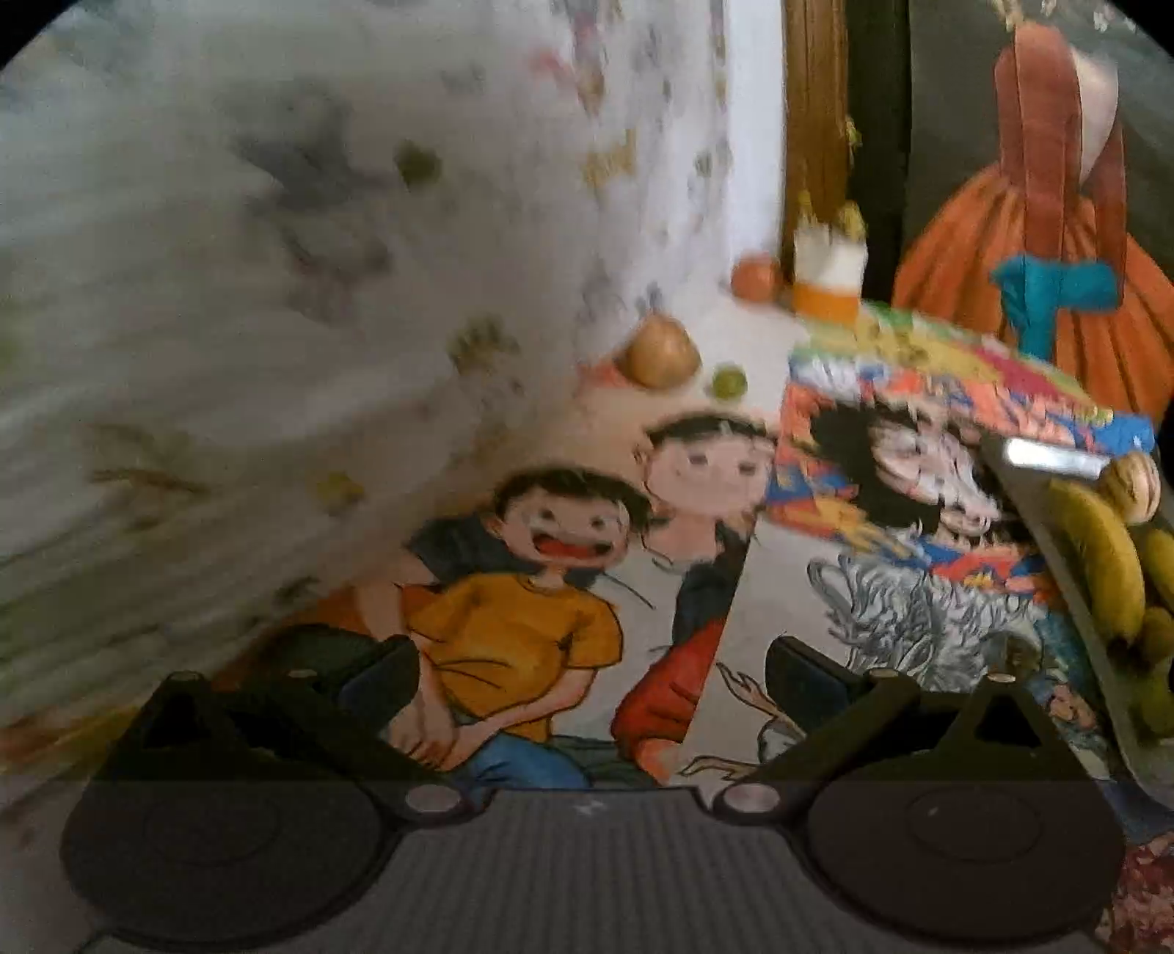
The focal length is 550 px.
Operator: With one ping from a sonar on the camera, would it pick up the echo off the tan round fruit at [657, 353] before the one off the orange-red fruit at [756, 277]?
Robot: Yes.
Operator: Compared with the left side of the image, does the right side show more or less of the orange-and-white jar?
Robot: More.
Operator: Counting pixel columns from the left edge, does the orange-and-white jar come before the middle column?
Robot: No.
